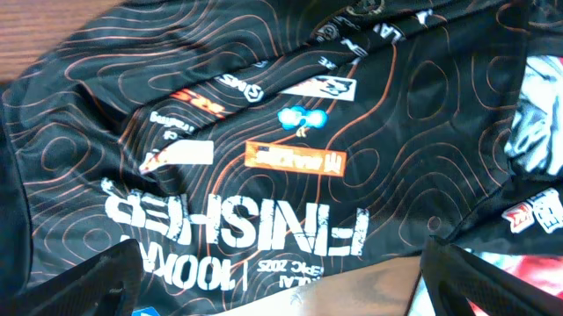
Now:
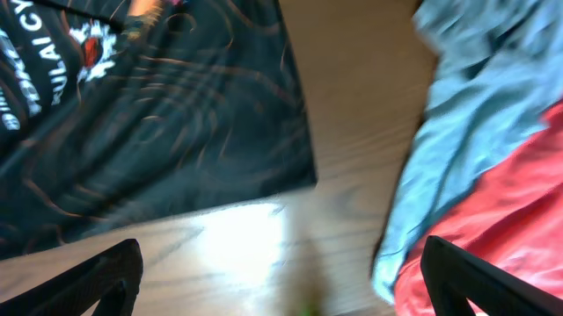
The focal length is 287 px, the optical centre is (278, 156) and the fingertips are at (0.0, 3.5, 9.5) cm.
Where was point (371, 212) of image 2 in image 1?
[396, 297]
